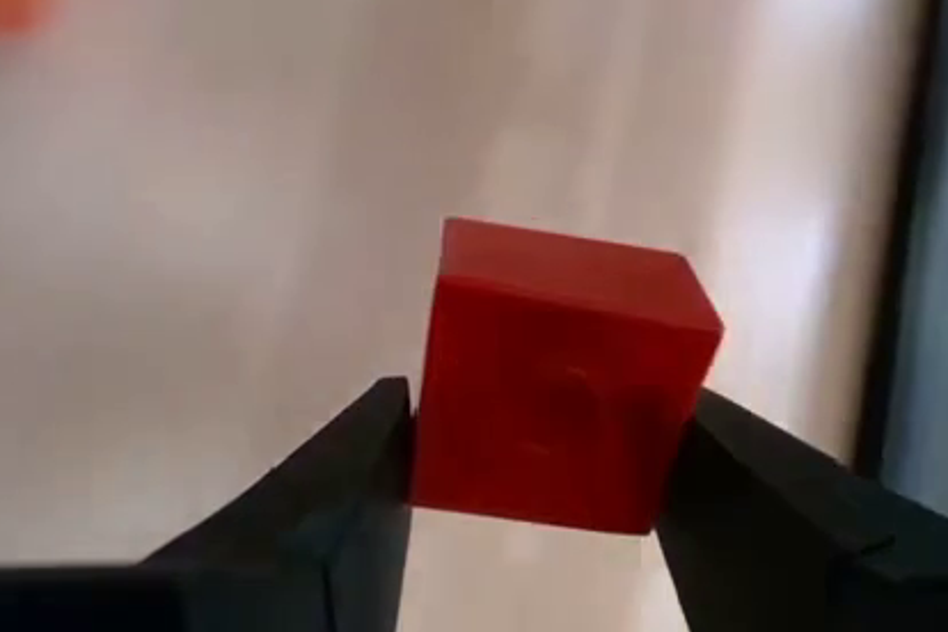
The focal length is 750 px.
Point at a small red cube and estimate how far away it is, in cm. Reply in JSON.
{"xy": [562, 381], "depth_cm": 8.5}
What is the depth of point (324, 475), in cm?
7.4
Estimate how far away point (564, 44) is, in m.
0.23
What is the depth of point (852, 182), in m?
0.31
